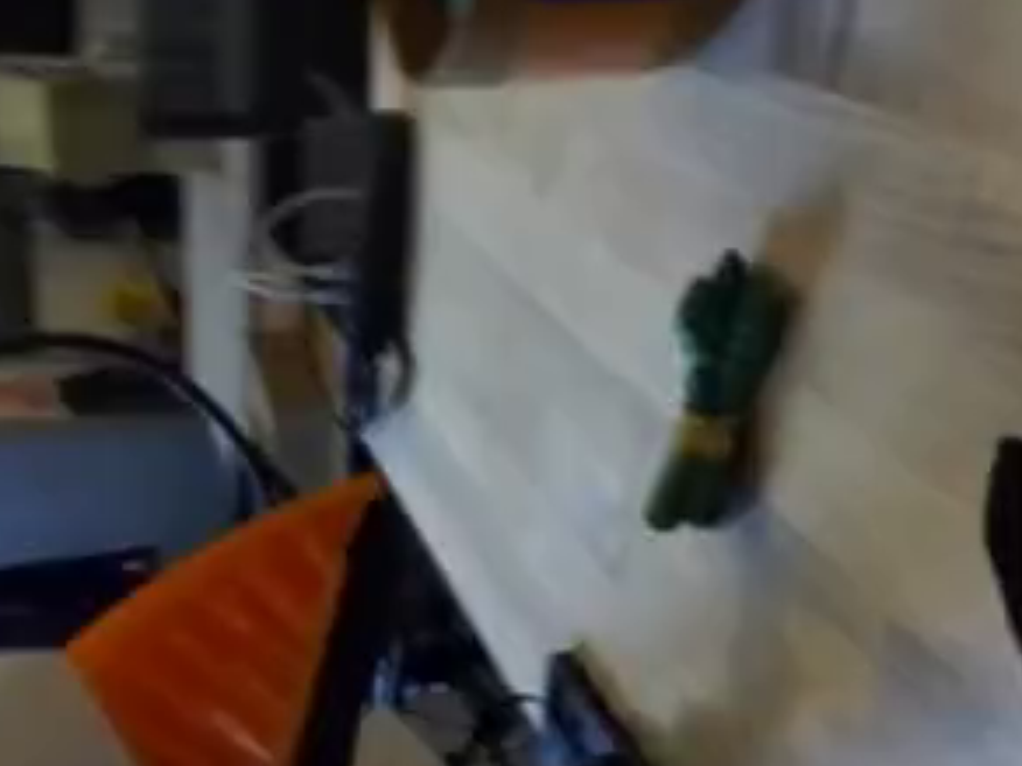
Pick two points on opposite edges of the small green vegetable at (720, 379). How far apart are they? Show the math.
Physical span ≈ 9.7 cm
Edge pixels: (686, 526), (748, 260)
Apparent span = √((748 − 686)² + (526 − 260)²) = 273 px
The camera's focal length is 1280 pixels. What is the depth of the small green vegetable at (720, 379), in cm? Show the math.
Depth = focal length × physical span / apparent span = 1280 × 9.7 / 273 = 45.5 cm
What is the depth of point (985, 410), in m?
0.354
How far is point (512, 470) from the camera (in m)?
0.692
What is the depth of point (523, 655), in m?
0.691
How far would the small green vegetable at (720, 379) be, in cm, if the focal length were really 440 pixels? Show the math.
Depth = focal length × physical span / apparent span = 440 × 9.7 / 273 = 15.6 cm
